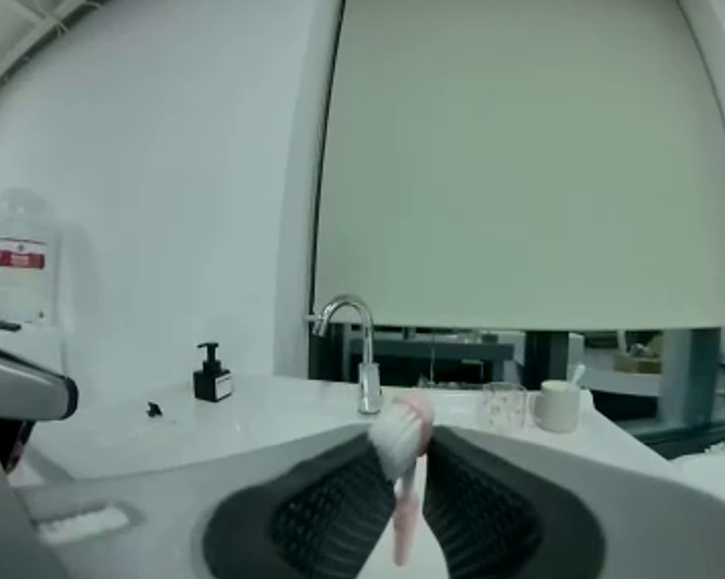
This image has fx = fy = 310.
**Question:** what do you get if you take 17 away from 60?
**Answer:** taking 17 away from 60 leaves 43.

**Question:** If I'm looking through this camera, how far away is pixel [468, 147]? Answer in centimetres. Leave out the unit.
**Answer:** 87.1

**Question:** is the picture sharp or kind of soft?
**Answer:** kind of soft and blurry

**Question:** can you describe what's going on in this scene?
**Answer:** a gripper with dark, ridged fingers is holding a pink brush with pale bristles in front of a white washbasin area. there's a chrome tap, a dark pump bottle and a couple of cups around it. a big pale green blind covers most of the window behind.

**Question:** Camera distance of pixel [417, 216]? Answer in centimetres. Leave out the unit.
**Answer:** 90.1

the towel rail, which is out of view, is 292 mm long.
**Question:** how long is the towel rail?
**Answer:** 292 mm

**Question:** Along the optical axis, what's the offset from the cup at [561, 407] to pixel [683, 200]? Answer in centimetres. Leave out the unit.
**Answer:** 16.8

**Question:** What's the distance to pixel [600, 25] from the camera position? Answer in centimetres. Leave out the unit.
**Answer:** 75.6

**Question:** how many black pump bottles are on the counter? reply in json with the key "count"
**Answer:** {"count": 1}

